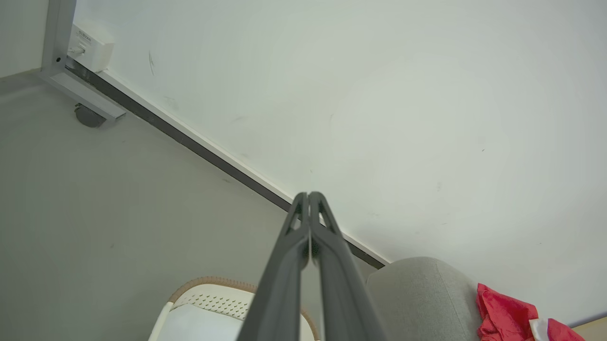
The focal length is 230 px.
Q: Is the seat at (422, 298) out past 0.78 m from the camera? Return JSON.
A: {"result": false}
